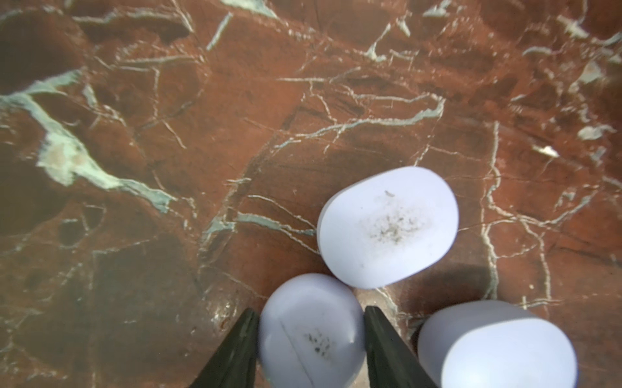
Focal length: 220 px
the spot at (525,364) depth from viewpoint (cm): 9
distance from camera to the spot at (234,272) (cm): 11
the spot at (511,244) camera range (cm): 12
